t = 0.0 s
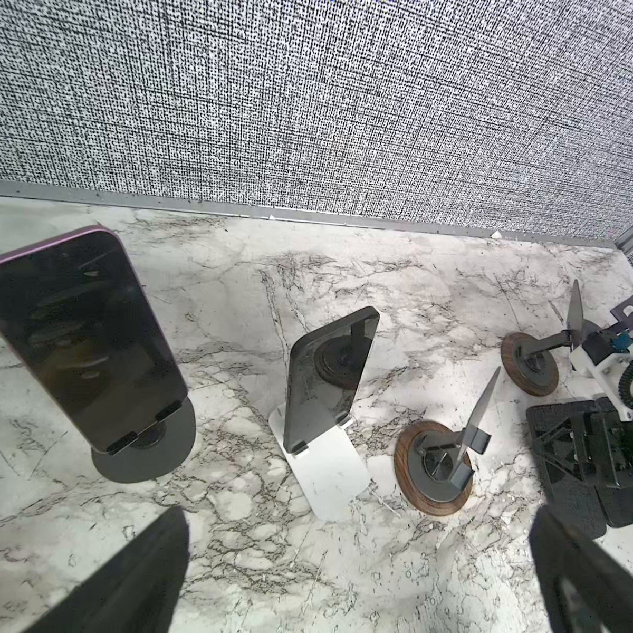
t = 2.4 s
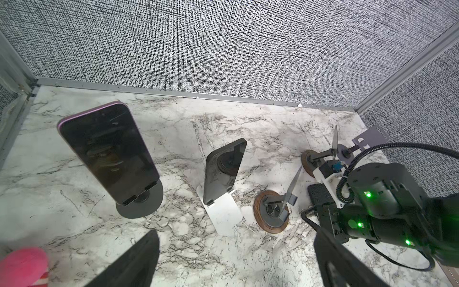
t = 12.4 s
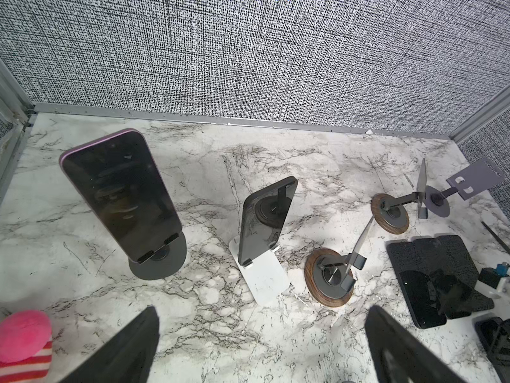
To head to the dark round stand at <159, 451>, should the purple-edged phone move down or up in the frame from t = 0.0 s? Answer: Down
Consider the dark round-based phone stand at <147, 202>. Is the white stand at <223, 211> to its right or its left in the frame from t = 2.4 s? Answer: Right
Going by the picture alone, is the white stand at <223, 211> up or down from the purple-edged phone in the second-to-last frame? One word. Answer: Down
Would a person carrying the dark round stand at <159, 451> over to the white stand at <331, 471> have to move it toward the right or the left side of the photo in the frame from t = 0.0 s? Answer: Right
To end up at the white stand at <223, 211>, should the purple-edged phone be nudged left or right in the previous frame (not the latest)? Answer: Right
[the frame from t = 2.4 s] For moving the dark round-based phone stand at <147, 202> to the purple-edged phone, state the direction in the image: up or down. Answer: Up
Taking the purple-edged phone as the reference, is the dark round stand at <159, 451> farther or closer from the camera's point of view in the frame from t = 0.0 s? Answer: Farther
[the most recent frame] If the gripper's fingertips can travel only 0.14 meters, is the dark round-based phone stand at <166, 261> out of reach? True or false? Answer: True
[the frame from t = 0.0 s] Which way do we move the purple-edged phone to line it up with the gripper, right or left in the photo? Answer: Right
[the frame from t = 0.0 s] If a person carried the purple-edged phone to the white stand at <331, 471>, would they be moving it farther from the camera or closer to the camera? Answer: Farther
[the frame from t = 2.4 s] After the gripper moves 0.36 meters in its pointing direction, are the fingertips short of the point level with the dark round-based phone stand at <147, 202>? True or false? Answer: False
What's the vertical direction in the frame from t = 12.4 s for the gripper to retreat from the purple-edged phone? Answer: Down
